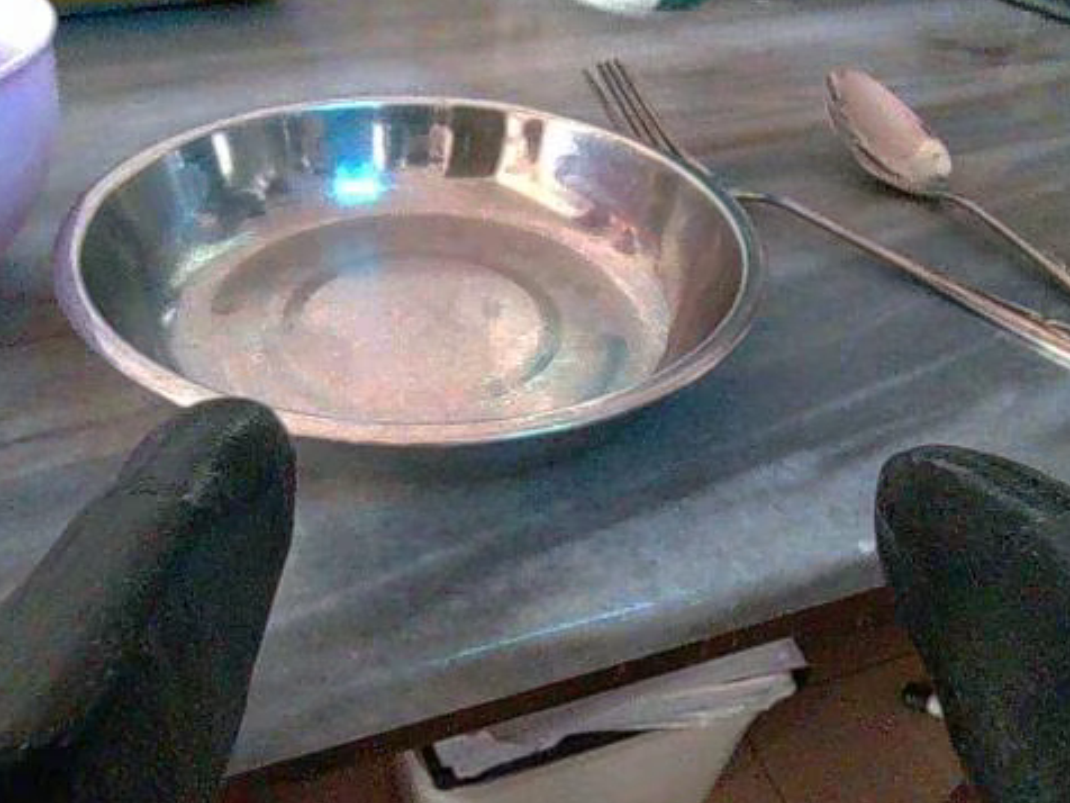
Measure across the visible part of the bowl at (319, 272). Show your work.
True span ≈ 15.0 cm
Endpoints: (55, 272), (760, 272)
Apparent span = 760 - 55 = 705 px
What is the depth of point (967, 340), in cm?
23.9
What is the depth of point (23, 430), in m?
0.184
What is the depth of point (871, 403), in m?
0.214
